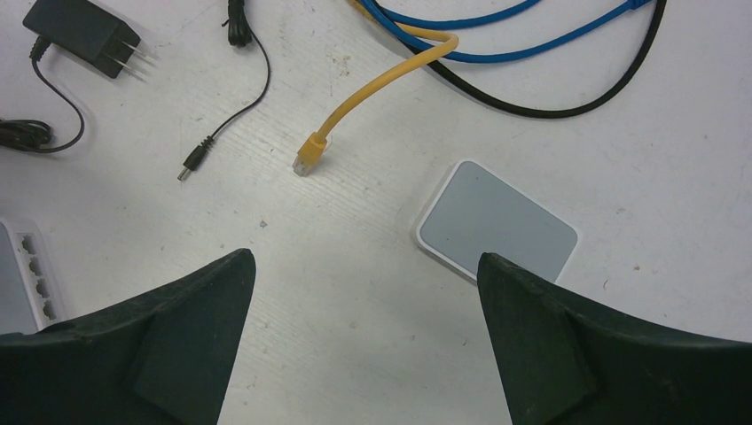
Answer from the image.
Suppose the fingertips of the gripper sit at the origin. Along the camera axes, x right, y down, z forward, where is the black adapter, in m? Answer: [-0.186, -0.137, 0.089]
